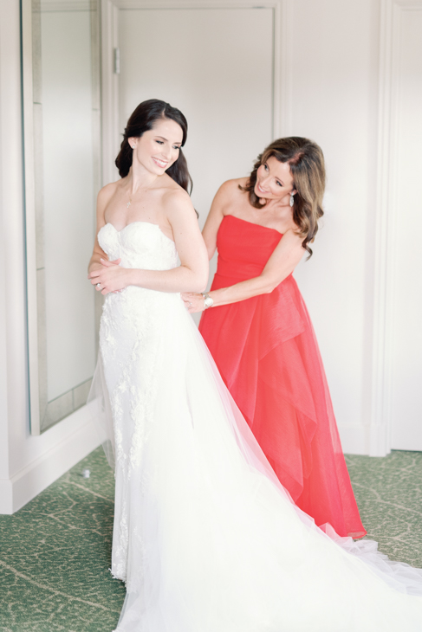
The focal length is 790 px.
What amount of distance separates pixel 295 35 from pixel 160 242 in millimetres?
2051

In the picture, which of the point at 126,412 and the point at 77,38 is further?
the point at 77,38

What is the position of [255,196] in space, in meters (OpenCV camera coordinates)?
(0.18, -0.48, 3.14)

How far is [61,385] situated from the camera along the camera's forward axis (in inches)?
156

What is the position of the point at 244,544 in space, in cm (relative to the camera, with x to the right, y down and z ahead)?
(11, 72, 250)

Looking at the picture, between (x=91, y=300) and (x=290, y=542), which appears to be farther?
(x=91, y=300)

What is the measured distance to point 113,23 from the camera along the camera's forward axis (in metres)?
4.32

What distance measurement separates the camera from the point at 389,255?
4.24 meters

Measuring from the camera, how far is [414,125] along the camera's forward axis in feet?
13.7

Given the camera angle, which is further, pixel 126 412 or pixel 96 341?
pixel 96 341

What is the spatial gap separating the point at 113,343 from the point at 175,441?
417 mm

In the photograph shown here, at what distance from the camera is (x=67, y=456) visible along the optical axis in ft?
13.5

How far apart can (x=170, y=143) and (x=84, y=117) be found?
1613 mm

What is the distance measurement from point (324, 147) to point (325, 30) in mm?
604

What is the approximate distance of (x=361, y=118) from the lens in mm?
4169

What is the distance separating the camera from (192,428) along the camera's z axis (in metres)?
2.61

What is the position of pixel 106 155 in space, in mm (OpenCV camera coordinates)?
(-583, -895, 4421)

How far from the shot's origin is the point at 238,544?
249 cm

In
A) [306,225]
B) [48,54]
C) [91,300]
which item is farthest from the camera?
[91,300]

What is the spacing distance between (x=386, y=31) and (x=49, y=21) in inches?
67.2

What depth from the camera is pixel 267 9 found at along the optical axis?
4.16 metres

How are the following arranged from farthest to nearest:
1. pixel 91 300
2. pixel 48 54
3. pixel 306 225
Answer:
1. pixel 91 300
2. pixel 48 54
3. pixel 306 225

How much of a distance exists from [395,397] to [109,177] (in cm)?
201
